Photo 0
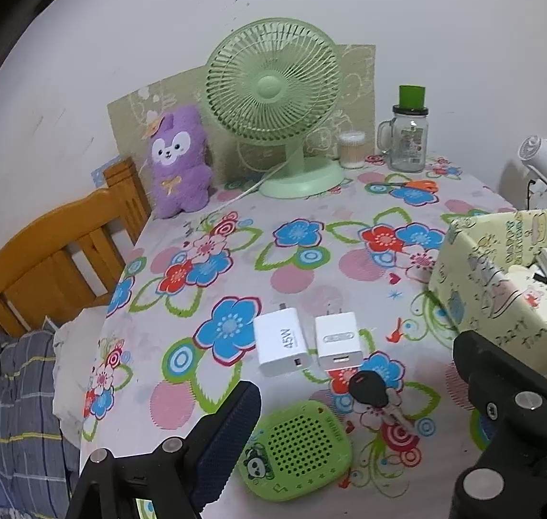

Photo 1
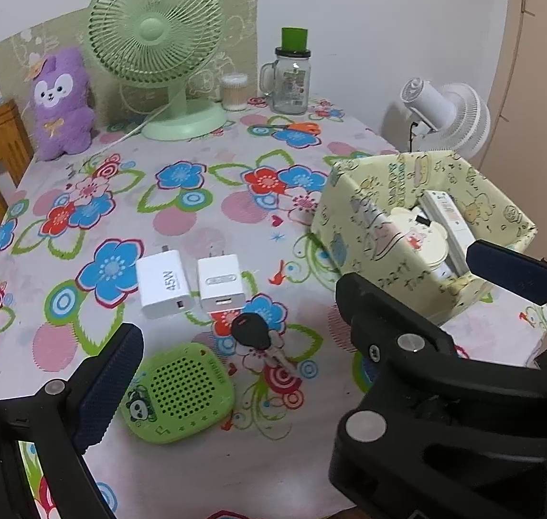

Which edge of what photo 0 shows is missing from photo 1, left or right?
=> left
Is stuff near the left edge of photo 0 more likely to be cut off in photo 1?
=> yes
